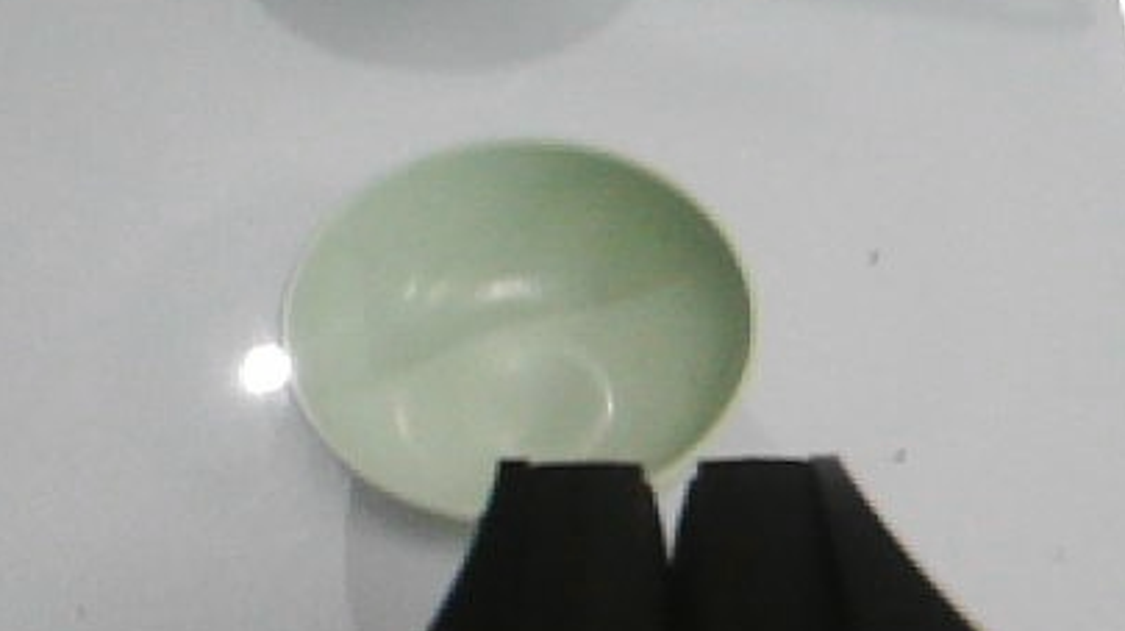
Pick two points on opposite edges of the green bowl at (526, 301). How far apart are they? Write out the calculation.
Physical span ≈ 13.3 cm
Edges: (295, 368), (742, 276)
Span in the image = sqrt((742 - 295)^2 + (368 - 276)^2) = 456 px
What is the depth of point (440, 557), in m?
0.403
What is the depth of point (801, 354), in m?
0.459
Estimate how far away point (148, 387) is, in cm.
43.2
